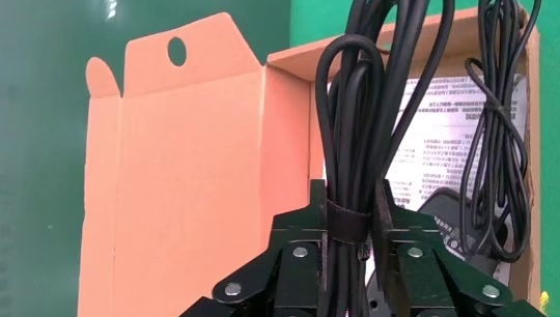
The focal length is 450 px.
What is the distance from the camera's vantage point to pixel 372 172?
148mm

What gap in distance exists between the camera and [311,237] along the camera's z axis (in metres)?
0.129

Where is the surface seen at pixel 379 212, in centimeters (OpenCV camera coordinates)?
(3.1, 1.7, 13.9)

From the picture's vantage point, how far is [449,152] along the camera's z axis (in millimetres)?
258

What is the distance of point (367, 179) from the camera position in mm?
149

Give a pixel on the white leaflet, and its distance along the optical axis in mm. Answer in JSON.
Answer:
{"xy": [443, 130], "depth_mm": 262}

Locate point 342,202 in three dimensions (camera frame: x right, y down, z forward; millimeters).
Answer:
(21, 15, 151)

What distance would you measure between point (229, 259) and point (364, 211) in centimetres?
17.2

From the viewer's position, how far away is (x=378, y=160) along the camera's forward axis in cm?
14.7

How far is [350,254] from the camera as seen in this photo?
150 millimetres

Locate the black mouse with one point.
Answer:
[450, 219]

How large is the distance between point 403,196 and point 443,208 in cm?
2.8

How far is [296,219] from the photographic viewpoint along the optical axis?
14.2 centimetres

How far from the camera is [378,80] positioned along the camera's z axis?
14.4 centimetres

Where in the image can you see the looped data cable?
(371,89)
